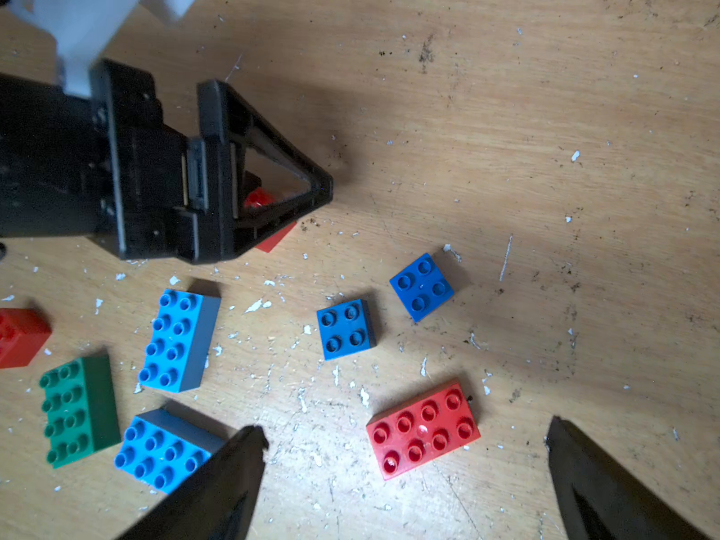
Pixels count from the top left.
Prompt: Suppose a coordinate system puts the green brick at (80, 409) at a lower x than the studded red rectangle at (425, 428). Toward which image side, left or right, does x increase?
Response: right

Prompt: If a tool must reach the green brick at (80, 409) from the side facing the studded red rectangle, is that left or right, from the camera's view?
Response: right

